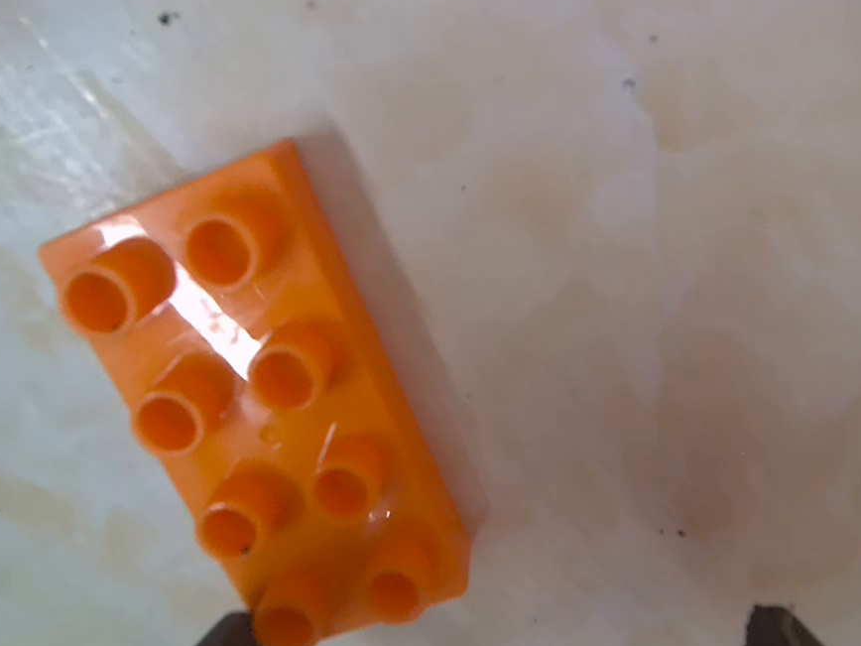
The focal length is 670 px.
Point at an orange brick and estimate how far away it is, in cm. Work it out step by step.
Location: (205, 287)
Opposite edges: (162, 193), (356, 627)
Apparent size = sqrt((356 - 162)^2 + (627 - 193)^2) = 475 px
Actual size ≈ 6.2 cm
Depth = focal length * actual size / apparent size = 670 * 6.2 / 475 = 8.7 cm
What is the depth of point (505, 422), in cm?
10.0
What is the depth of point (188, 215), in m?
0.081
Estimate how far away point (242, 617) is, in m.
0.093
